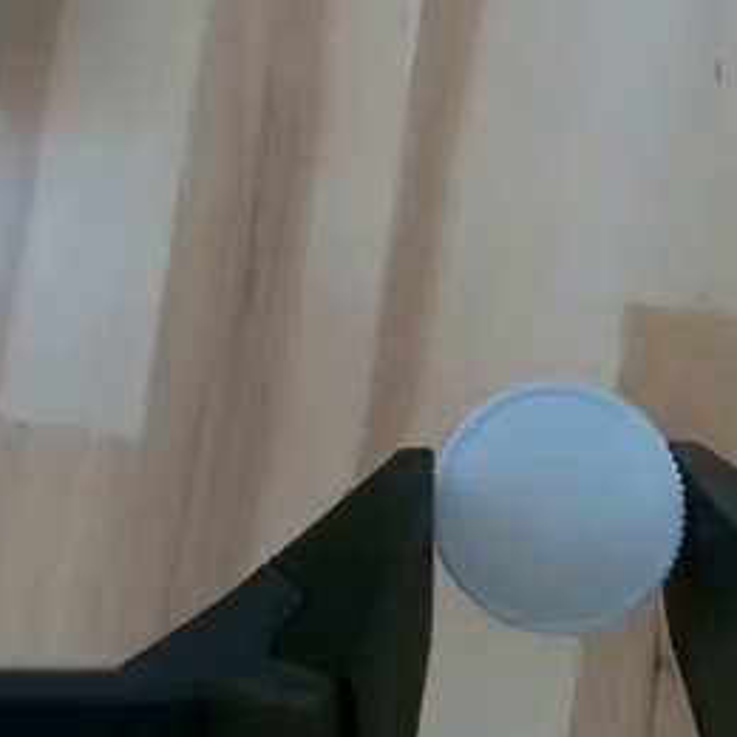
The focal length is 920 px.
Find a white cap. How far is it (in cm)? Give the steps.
Position in the image: (559, 477)
Edge pixels: (558, 384), (558, 633)
Apparent size = 633 - 384 = 249 px
Real size ≈ 2.6 cm
Depth = focal length · real size / apparent size = 920 · 2.6 / 249 = 9.6 cm
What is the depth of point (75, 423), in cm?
18.0
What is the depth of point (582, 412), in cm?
9.6
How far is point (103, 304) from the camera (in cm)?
18.0
